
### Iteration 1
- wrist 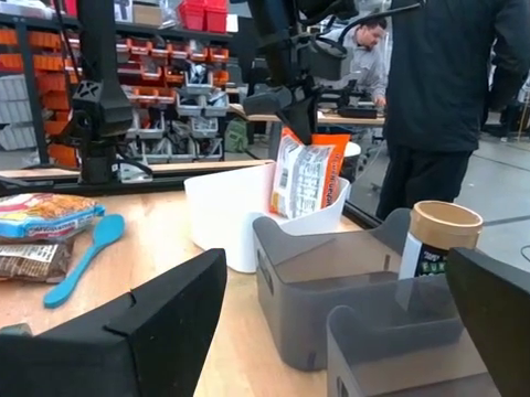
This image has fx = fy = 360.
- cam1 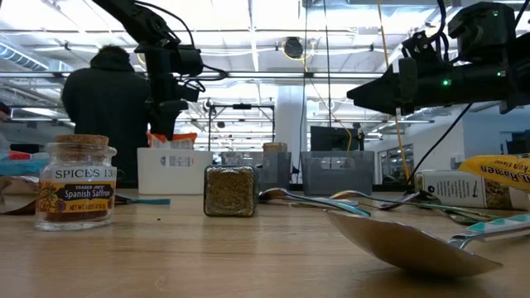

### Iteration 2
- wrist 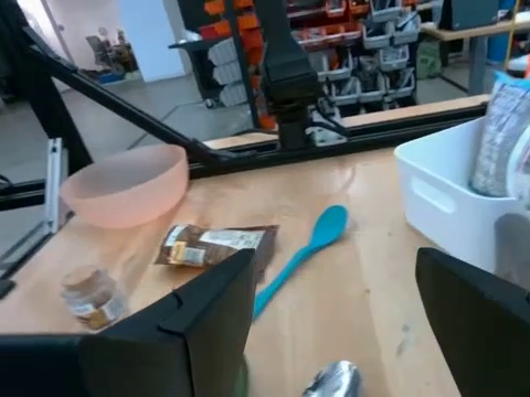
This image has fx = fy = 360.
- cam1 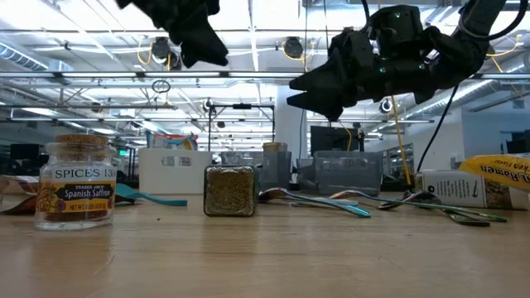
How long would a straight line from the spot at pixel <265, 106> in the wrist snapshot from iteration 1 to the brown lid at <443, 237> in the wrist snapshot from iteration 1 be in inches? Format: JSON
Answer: {"answer_in": 9.8}
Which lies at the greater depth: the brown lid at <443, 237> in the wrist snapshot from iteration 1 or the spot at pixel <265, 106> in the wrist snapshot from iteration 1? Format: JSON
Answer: {"answer": "spot at pixel <265, 106> in the wrist snapshot from iteration 1"}
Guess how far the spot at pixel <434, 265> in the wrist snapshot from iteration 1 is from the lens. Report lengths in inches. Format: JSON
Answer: {"answer_in": 11.4}
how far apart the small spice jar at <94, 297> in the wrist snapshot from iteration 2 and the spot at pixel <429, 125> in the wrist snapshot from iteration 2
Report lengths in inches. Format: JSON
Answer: {"answer_in": 20.6}
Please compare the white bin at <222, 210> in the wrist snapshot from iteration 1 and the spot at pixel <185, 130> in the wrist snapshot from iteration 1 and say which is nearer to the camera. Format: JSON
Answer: {"answer": "white bin at <222, 210> in the wrist snapshot from iteration 1"}
